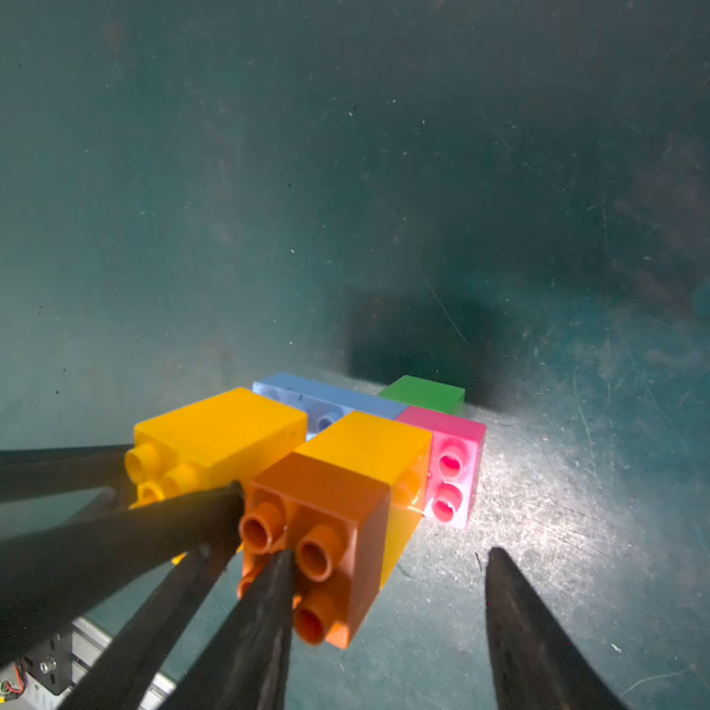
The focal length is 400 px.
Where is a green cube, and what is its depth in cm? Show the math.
Location: (412, 390)
Opposite edges: (390, 385), (463, 403)
Size in the image = √((463 - 390)² + (403 - 385)²) = 75 px
Physical size ≈ 3.1 cm
Depth = focal length × physical size / size in the image = 400 × 3.1 / 75 = 16.5 cm
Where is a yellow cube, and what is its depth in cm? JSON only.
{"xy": [203, 447], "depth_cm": 10.1}
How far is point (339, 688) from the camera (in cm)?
24.2
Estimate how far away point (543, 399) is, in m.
0.176
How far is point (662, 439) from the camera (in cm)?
16.1
